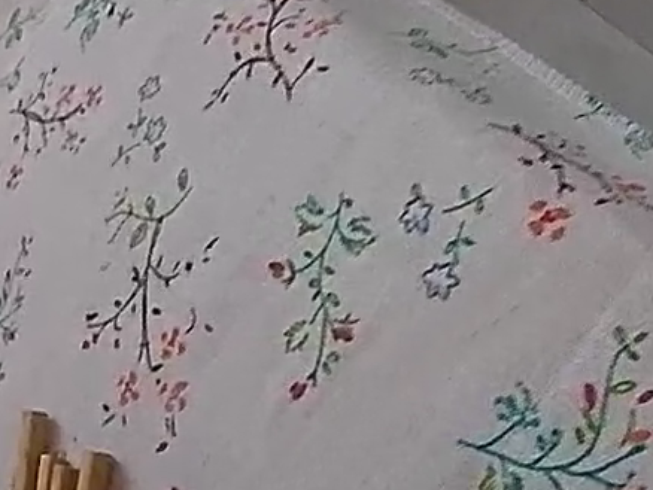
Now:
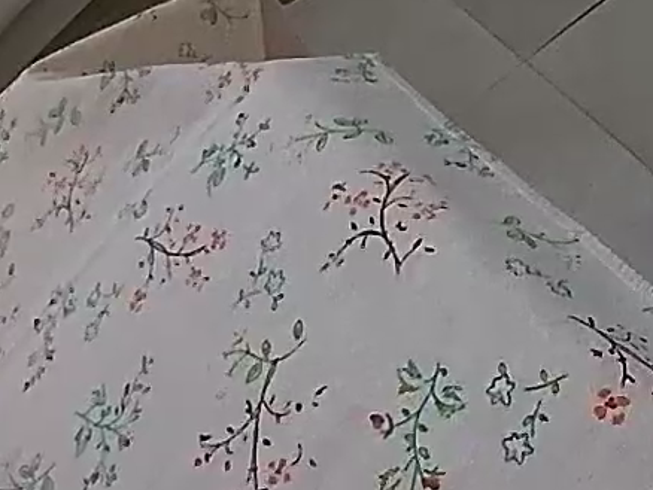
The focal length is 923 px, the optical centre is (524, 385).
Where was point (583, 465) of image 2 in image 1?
[520, 292]
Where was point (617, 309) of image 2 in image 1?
[547, 115]
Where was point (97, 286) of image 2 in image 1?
out of view
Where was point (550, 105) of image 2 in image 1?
out of view
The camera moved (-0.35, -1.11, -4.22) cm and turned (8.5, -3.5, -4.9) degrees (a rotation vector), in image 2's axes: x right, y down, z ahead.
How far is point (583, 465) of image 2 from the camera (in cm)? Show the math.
In image 1: (520, 292)
Lens distortion: small
With the camera's turn undone = (520, 292) rotated by (-8.5, 3.5, 4.9) degrees = (578, 432)
Shift in y = 432 - 465 = -33 px
Pixels from centre = 432 - 385 = 47 px
Depth = (focal length * move down - pixels from centre * move ahead) / shift = (923 * (-1.11) - 47 * (-4.22)) / (-33) = (-1024.53 - (-198.34)) / (-33) = -826.19 / (-33) = 25.0 cm
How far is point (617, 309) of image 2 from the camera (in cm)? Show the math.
In image 1: (547, 115)
Lens distortion: too large to triangulate
Depth by eye: about 29.6 cm
